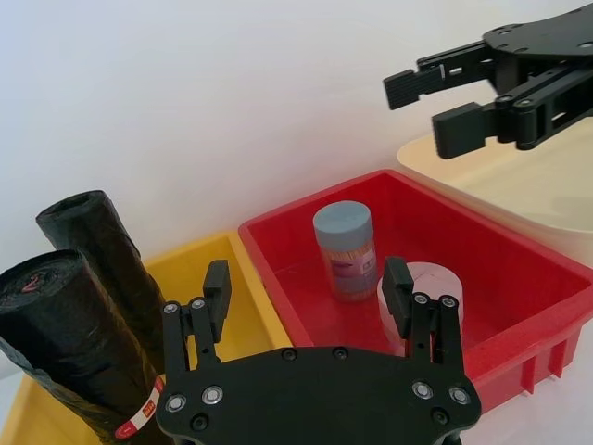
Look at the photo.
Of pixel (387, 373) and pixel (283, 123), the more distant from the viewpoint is pixel (283, 123).
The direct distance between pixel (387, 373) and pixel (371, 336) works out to 19.1 cm.
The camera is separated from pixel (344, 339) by 29.9 cm.
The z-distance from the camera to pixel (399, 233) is 39.9 cm.
